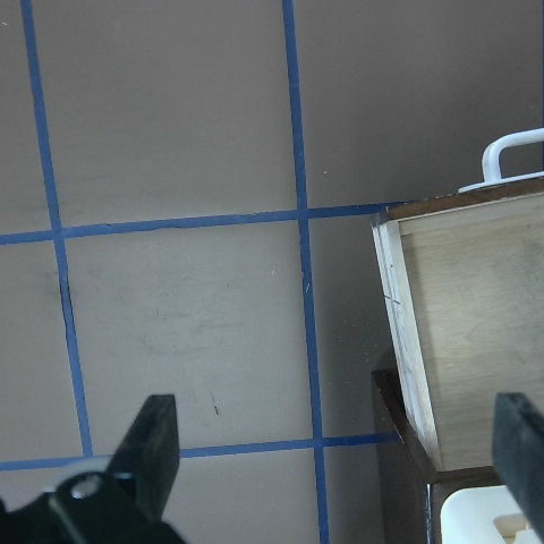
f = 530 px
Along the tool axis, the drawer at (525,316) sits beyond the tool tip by 25 centimetres.
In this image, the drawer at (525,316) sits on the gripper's right.
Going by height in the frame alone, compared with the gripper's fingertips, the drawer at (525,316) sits higher.
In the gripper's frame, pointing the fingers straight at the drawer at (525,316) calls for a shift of 16 centimetres to the right and 5 centimetres down.
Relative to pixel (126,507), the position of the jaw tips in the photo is higher.
